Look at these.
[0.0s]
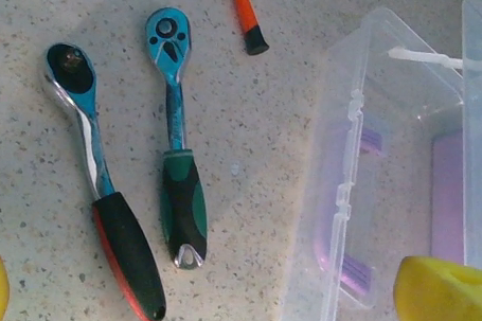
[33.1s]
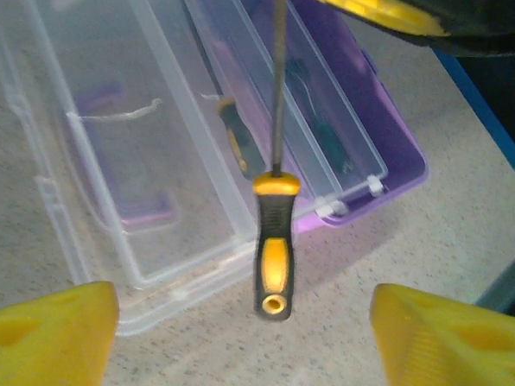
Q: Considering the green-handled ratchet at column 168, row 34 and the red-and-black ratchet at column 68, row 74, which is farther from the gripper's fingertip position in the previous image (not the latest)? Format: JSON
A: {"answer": "green-handled ratchet"}
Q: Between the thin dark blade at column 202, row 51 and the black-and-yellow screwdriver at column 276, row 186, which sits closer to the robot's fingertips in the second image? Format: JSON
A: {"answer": "black-and-yellow screwdriver"}
